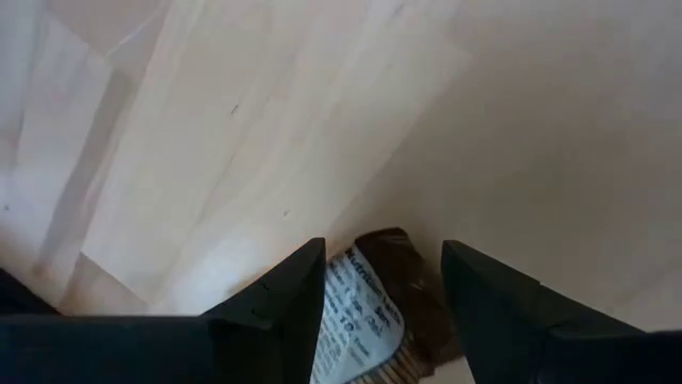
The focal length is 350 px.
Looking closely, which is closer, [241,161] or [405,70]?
[405,70]

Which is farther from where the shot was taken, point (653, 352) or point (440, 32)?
point (440, 32)

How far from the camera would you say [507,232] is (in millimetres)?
120

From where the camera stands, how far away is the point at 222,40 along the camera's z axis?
122mm

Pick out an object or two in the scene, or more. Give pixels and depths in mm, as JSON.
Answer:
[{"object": "brown packet", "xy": [375, 310], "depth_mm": 113}]

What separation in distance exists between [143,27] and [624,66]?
159 mm

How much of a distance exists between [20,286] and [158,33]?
19.1 cm

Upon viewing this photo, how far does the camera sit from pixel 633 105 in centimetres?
9.8

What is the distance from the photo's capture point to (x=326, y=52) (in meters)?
0.114

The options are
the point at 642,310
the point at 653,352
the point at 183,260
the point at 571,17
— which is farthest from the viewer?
the point at 183,260

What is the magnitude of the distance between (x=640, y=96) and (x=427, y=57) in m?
0.061

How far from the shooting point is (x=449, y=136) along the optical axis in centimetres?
11.4

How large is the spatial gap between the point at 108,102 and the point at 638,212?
0.201 metres

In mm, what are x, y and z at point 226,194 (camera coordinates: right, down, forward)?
(-50, 0, 146)

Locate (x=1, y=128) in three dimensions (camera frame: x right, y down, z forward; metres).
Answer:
(-0.166, -0.033, 0.166)

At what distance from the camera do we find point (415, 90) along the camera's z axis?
0.112 m

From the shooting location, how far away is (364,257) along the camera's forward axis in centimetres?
11.5

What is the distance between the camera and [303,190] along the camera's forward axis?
13.5 cm
